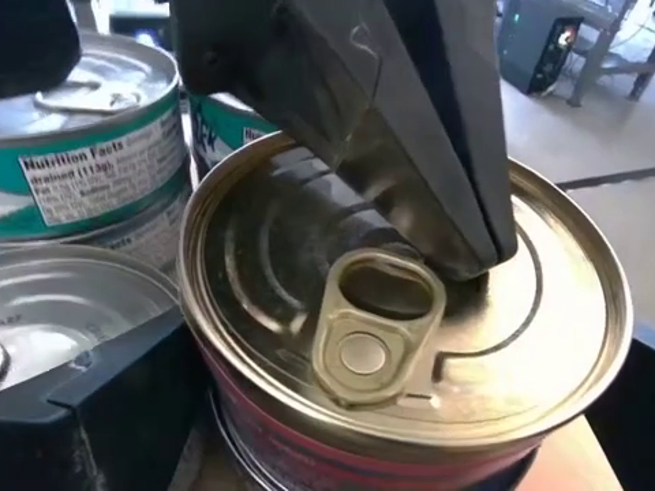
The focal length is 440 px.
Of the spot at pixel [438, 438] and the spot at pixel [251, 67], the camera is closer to the spot at pixel [438, 438].
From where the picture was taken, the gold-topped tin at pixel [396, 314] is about 81mm away.
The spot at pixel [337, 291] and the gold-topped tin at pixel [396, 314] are 12mm apart.
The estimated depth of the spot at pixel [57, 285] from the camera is 125mm.
